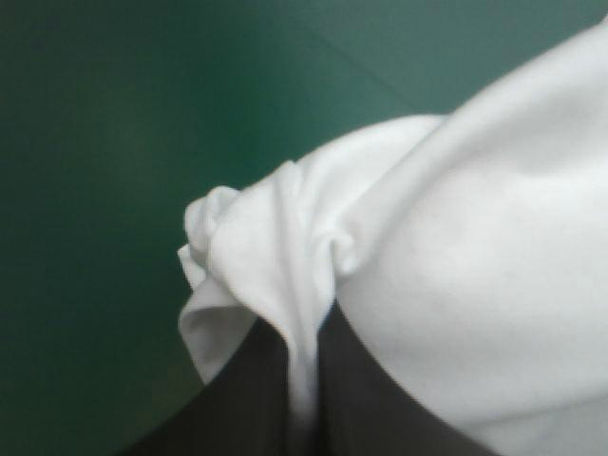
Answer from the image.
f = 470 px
Between pixel (289, 278) and pixel (595, 266), the one more in the foreground is pixel (289, 278).
Straight-line distance, pixel (83, 50) to pixel (343, 241): 13.7 centimeters.
In the real scene, pixel (289, 278) and pixel (69, 288) are separated by 10.8 centimeters, point to point.
Of pixel (273, 441) and pixel (83, 50), the one farther from the camera is pixel (83, 50).
The camera sees pixel (516, 273) at a depth of 12.8 centimeters.
Pixel (343, 241) is at a depth of 12.1 centimeters.
